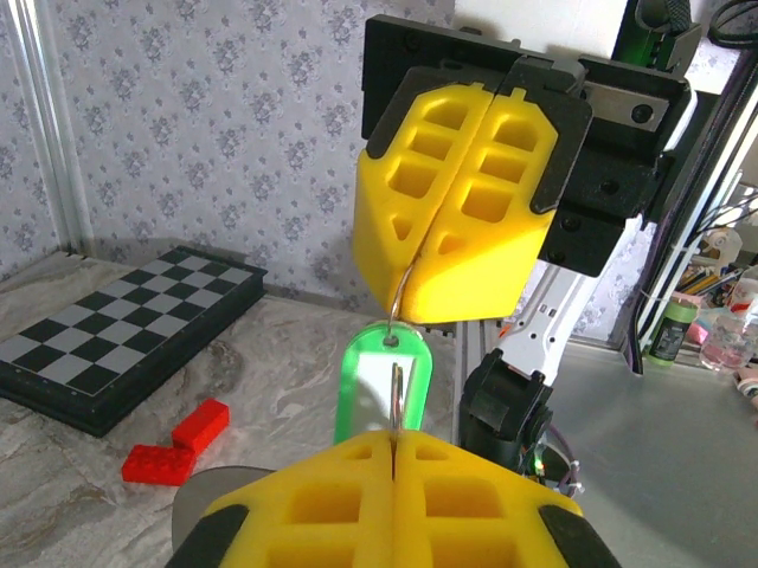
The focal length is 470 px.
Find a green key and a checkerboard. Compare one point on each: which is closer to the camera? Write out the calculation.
Green key: pixel (364, 401), depth: about 11.4 cm
Checkerboard: pixel (88, 361), depth: about 54.6 cm
Compare the depths: 11.4 < 54.6
Answer: green key
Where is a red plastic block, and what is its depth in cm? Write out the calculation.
Location: (151, 464)
Opposite edges: (125, 462), (192, 468)
Size in the image = sqrt((192 - 125)^2 + (468 - 462)^2) = 67 px
Physical size: about 6.6 cm
Depth = focal length * physical size / size in the image = 470 * 6.6 / 67 = 46.3 cm
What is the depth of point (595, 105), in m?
0.14
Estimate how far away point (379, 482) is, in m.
0.07
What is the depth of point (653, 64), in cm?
23.1
